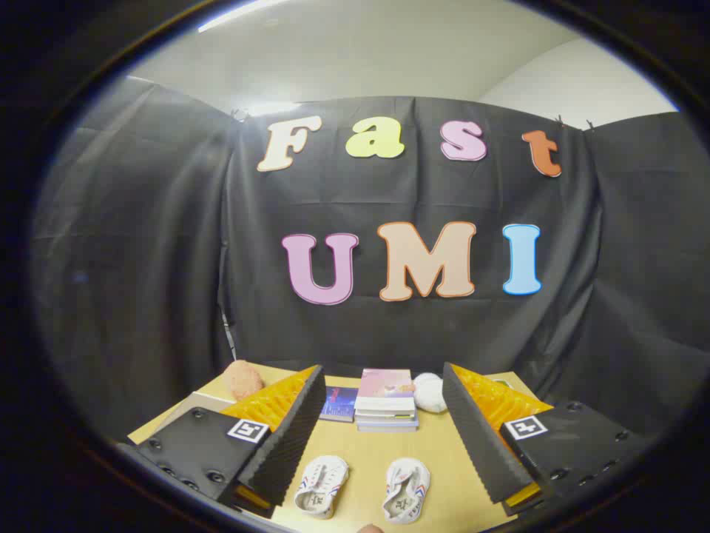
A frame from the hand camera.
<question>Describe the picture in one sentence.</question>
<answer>A fisheye view shows two black and orange gripper jaws over a light wooden table with small items on it, in front of a black cloth backdrop with colourful letters.</answer>
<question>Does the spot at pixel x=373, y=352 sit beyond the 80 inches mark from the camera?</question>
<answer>No.</answer>
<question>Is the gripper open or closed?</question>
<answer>The gripper is open.</answer>
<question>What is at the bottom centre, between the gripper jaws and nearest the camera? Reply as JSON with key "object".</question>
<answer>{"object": "pair of white shoes"}</answer>
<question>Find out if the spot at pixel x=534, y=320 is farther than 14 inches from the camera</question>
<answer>Yes.</answer>
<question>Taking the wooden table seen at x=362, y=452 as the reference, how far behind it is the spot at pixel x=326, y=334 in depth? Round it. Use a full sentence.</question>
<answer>In this image, the spot at pixel x=326, y=334 is behind the wooden table seen at x=362, y=452 by roughly 21 inches.</answer>
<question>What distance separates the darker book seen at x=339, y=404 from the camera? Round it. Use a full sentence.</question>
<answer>In camera coordinates, the darker book seen at x=339, y=404 has a depth of 23 inches.</answer>
